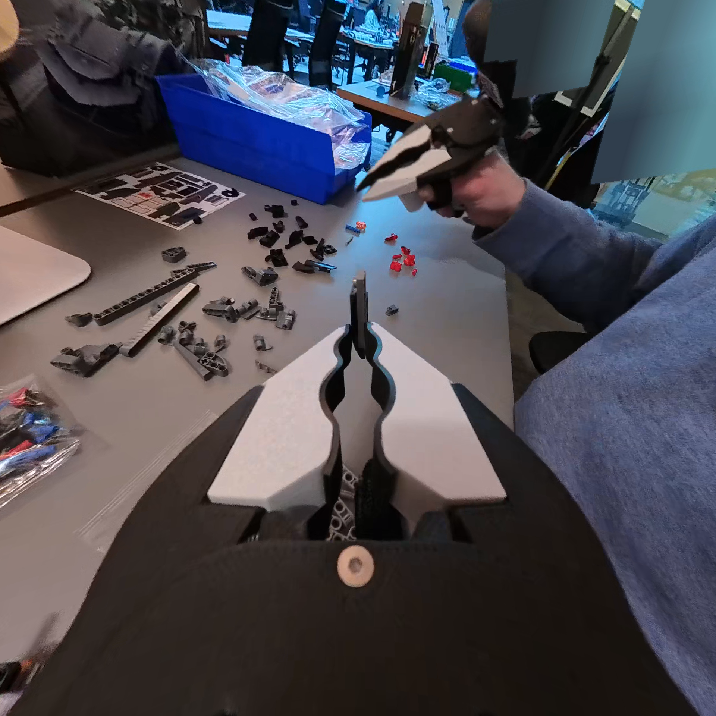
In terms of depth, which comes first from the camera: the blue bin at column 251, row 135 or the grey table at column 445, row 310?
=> The grey table is nearer the lens.
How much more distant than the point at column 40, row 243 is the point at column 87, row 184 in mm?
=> 95 mm farther.
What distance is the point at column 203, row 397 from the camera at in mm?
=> Approximately 237 mm.
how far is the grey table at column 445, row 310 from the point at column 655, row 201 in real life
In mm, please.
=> I'd say 4372 mm.
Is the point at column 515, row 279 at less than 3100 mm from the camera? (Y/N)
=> Y.
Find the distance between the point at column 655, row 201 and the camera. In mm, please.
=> Roughly 3143 mm.
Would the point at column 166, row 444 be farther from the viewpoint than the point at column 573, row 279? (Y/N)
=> N.
